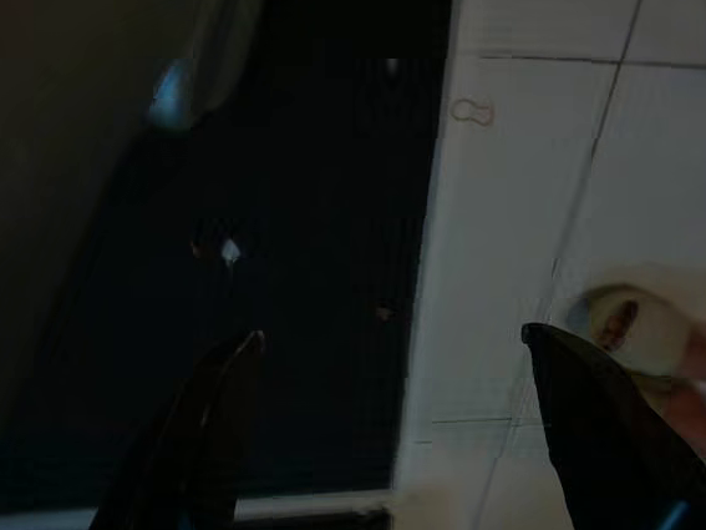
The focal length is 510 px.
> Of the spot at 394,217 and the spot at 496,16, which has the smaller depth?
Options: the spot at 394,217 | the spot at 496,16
the spot at 496,16
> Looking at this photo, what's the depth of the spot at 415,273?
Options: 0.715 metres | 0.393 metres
0.715 metres
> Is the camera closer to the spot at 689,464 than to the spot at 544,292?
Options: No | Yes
Yes
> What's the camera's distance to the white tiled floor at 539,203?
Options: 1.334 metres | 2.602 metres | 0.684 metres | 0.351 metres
0.684 metres
